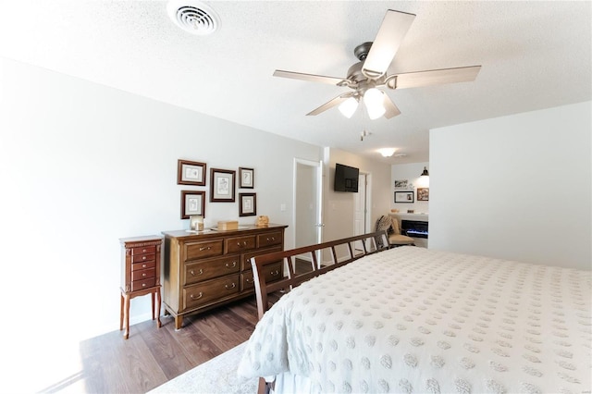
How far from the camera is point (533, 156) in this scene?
266 centimetres

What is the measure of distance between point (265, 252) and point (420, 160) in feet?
15.2

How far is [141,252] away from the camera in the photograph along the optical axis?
7.07 feet

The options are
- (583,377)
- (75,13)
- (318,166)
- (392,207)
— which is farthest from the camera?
(392,207)

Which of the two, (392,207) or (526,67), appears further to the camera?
(392,207)

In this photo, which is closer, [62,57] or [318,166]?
[62,57]

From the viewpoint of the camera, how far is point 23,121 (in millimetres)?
1835

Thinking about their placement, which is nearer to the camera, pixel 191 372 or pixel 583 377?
pixel 583 377

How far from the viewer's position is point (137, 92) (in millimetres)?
2305

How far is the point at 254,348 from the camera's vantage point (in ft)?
3.90

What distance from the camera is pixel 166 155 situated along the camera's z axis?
2.55m

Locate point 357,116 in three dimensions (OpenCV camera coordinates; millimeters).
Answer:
(739, -972, 2801)

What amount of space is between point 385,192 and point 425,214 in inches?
43.1

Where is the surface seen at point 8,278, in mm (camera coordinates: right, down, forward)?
(-2187, 623, 1776)

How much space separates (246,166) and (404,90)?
212cm

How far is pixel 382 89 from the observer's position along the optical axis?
210 centimetres

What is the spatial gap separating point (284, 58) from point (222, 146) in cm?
165

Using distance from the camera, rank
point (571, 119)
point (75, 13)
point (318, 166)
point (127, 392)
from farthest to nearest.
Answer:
point (318, 166) > point (571, 119) > point (127, 392) > point (75, 13)

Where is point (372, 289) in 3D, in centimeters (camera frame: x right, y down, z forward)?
(42, 51, 129)

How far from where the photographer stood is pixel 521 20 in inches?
50.3

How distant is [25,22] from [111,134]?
958 millimetres

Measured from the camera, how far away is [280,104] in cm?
246

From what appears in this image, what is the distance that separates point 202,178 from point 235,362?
1925 millimetres
